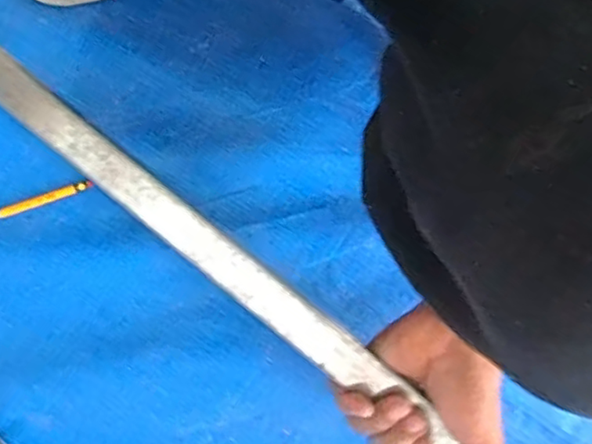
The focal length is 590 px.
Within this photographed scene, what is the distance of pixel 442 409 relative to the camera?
17.84 inches

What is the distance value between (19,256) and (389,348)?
333mm

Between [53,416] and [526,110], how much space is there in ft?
1.473

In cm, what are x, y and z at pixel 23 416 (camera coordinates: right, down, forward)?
(-24.1, 17.2, 51.2)

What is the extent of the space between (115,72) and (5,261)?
0.684ft

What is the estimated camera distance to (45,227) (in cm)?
53.1

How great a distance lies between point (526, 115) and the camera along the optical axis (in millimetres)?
304

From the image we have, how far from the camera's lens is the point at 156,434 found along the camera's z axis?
53.1cm

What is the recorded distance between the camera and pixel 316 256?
57.0 cm

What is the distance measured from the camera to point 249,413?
54.2cm

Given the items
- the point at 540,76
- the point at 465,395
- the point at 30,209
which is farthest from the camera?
the point at 30,209

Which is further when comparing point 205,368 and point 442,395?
point 205,368

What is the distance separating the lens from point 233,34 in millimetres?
564

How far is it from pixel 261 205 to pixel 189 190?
0.070 metres

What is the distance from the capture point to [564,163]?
0.952 ft

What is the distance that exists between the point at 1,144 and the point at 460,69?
429 millimetres

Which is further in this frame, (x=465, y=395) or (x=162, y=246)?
(x=162, y=246)

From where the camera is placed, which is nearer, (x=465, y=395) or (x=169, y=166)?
(x=465, y=395)

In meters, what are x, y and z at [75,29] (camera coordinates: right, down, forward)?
(-0.215, -0.188, 0.537)

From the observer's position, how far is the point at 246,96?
22.25 inches

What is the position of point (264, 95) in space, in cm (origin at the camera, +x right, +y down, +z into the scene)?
(-3.1, -12.4, 56.8)

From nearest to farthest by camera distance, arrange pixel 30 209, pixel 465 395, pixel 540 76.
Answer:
pixel 540 76 < pixel 465 395 < pixel 30 209

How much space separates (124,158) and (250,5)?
21.8 cm
